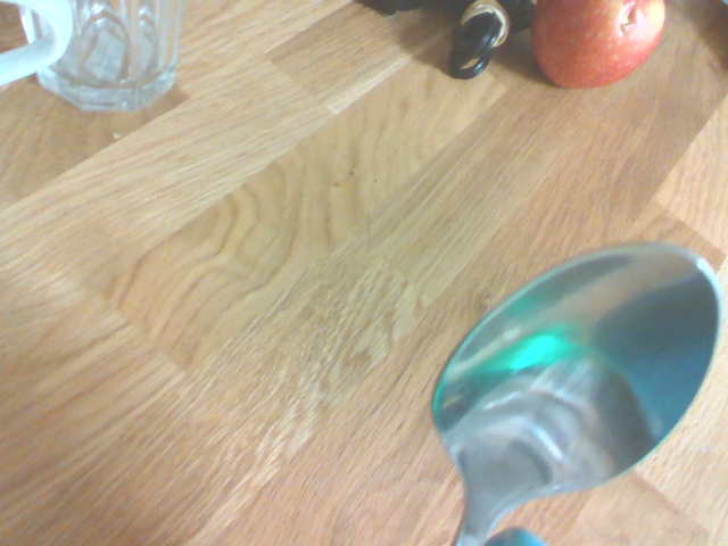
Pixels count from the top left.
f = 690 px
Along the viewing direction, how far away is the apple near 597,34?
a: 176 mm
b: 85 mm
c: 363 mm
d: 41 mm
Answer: c: 363 mm
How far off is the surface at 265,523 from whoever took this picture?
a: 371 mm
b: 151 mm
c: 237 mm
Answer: c: 237 mm
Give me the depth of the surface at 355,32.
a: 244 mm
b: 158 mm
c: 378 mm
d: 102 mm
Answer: c: 378 mm
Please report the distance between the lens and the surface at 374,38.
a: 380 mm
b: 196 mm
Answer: a: 380 mm
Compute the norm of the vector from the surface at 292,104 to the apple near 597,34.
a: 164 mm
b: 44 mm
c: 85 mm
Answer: a: 164 mm
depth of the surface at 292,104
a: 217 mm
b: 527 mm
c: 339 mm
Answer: c: 339 mm
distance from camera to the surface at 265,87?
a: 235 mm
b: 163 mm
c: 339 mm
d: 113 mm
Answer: c: 339 mm
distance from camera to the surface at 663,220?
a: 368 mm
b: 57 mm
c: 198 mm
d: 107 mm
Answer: a: 368 mm
